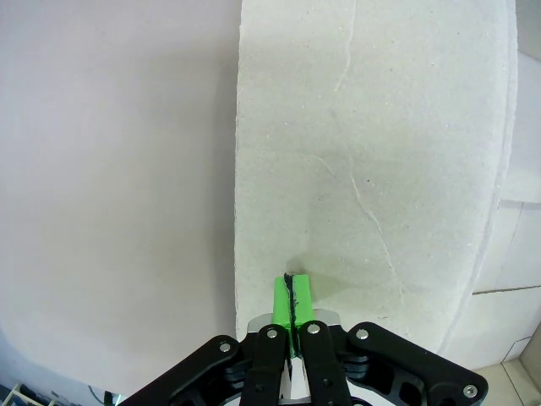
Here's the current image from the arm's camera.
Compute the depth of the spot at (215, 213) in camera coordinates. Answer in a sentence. The spot at (215, 213) is at a depth of 0.219 meters.
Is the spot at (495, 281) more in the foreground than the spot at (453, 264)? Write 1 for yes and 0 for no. 0
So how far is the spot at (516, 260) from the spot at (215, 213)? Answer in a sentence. The distance separating the spot at (516, 260) and the spot at (215, 213) is roughly 0.284 meters.
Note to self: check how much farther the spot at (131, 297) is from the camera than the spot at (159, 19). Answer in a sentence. The spot at (131, 297) sits deeper in the scene than the spot at (159, 19), by 0.078 meters.
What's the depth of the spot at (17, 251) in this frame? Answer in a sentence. Looking through the camera, the spot at (17, 251) is about 0.243 meters away.
